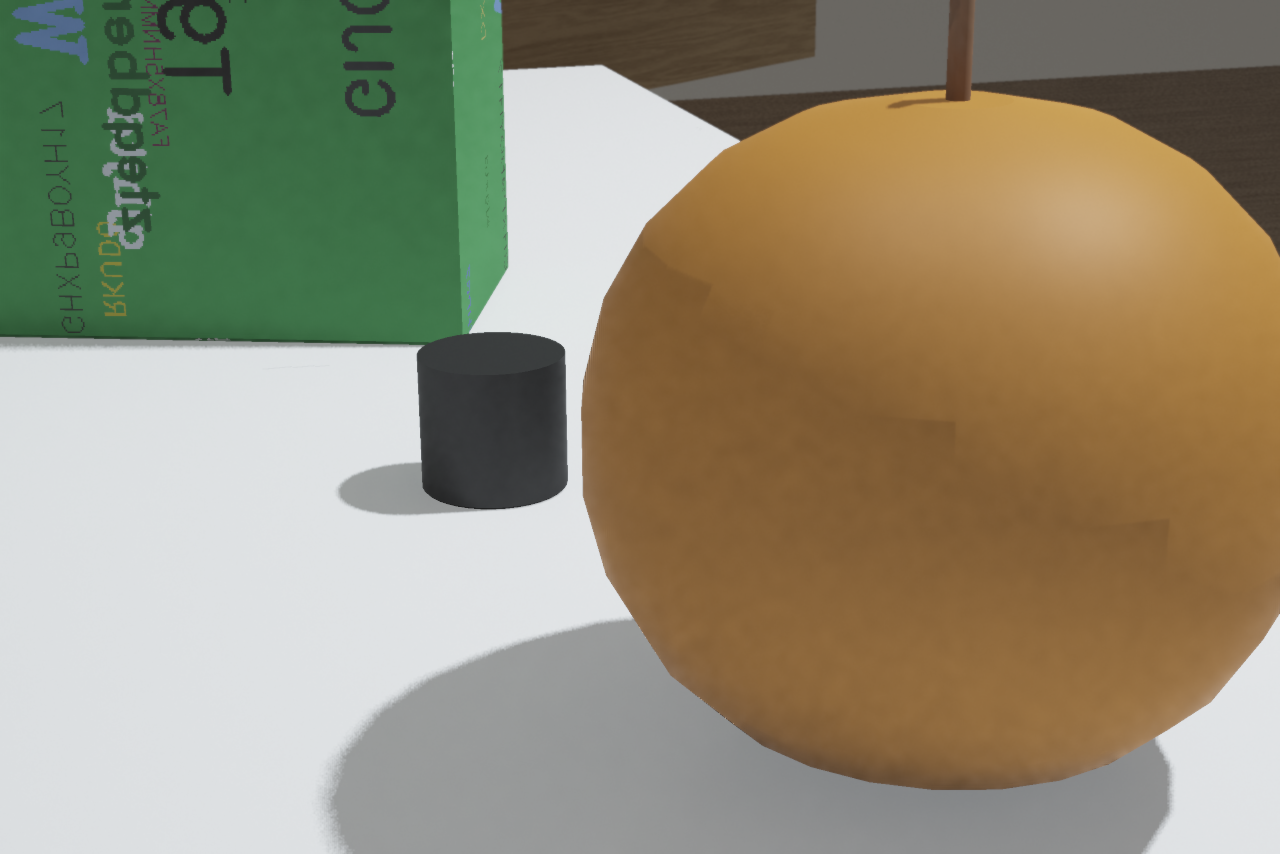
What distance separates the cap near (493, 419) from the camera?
around 28.5cm
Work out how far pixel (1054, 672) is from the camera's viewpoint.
around 18.1cm
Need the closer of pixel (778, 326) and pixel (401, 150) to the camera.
pixel (778, 326)
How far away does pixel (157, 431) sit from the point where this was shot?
around 32.4cm
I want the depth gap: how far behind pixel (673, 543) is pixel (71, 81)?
around 16.9cm
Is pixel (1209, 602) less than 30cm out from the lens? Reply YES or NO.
YES
